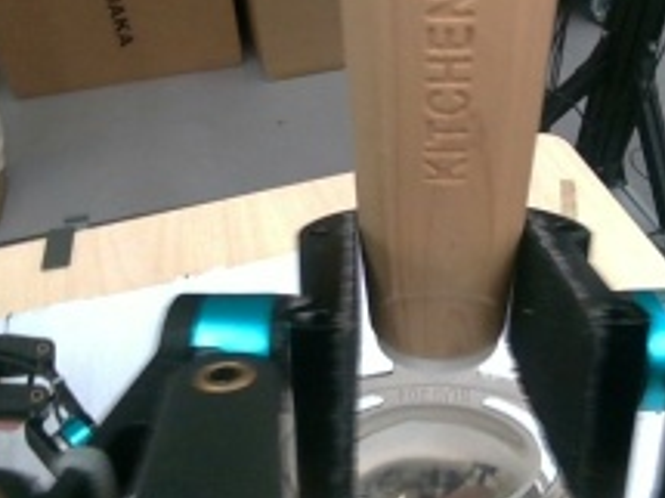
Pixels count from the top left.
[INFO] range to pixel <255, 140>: 1.684 meters
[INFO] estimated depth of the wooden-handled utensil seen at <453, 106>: 0.080 meters
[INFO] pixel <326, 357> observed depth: 0.077 meters
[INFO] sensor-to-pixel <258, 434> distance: 0.059 meters
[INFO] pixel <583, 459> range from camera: 0.079 meters
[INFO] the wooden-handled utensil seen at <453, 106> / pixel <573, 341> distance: 0.032 meters
